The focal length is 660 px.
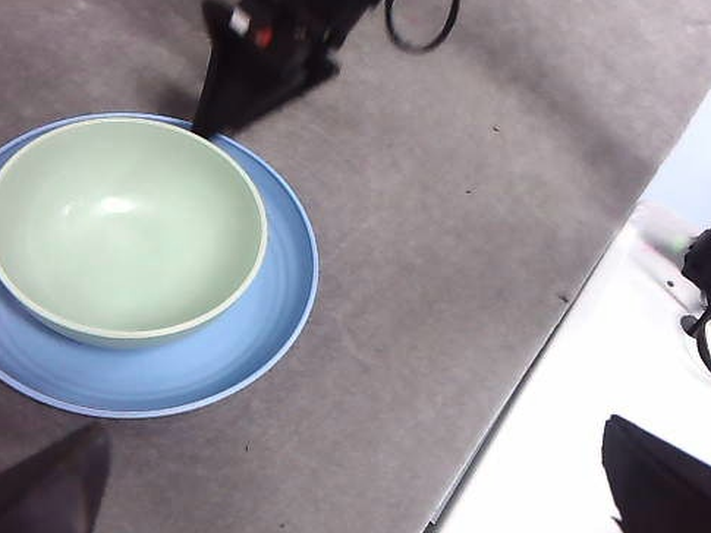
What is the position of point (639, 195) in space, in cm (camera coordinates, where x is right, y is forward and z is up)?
(23.9, 56.2, 6.0)

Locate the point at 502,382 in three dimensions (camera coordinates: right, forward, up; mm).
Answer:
(93, 422, -74)

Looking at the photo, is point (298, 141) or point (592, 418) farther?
point (298, 141)

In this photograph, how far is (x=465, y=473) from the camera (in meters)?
0.387

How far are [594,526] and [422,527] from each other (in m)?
0.107

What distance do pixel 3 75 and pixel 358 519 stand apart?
1.189 feet

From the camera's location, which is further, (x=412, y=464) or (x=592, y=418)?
(x=592, y=418)

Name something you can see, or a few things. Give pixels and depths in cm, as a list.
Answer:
- bowl (123, 226): 40.1 cm

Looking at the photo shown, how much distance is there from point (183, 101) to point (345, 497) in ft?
0.964

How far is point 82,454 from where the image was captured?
0.364 feet

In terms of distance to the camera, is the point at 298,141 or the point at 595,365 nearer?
the point at 595,365

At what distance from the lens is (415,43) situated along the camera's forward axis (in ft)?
1.932

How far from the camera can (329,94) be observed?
520 mm

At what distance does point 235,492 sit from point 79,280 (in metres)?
0.148

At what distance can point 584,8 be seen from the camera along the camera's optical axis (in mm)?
701

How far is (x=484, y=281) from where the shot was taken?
18.22 inches

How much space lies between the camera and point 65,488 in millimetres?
105

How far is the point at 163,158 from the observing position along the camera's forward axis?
40.1 cm
